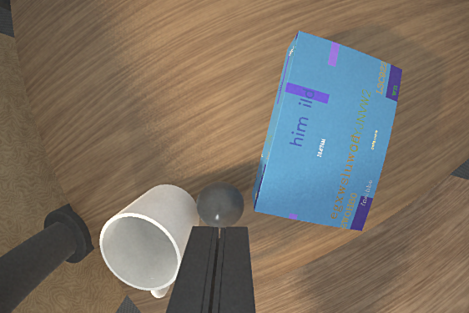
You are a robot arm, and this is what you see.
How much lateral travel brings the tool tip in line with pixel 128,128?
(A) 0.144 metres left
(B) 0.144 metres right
(A)
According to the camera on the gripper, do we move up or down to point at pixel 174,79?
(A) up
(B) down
(A)
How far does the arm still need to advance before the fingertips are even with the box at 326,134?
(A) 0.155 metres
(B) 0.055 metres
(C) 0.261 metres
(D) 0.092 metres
(A)
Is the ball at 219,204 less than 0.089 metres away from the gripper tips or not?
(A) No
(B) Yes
(A)
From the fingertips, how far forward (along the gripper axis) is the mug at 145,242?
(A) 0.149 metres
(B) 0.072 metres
(A)
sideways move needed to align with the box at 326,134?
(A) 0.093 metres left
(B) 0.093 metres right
(B)
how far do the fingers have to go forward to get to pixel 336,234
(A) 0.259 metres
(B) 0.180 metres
(B)
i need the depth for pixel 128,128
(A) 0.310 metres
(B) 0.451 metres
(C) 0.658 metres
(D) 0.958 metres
(A)
